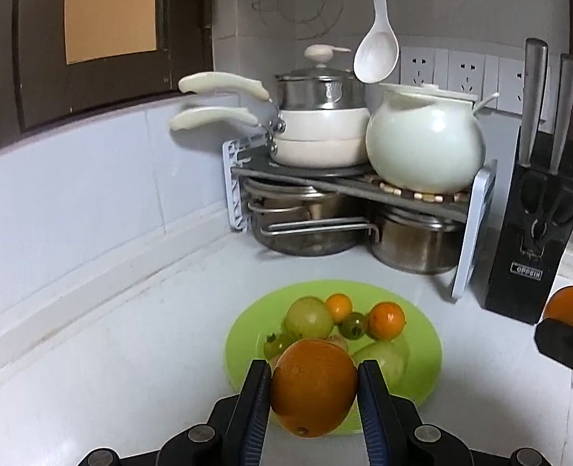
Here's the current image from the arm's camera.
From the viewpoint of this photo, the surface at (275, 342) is 32.1 cm away.
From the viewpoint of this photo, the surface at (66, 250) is 39.9 cm away.
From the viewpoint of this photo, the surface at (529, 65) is 22.8 cm away.
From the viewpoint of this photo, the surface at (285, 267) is 50.5 cm away.
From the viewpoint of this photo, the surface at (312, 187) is 47.0 cm away.
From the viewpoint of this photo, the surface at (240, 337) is 34.7 cm away.
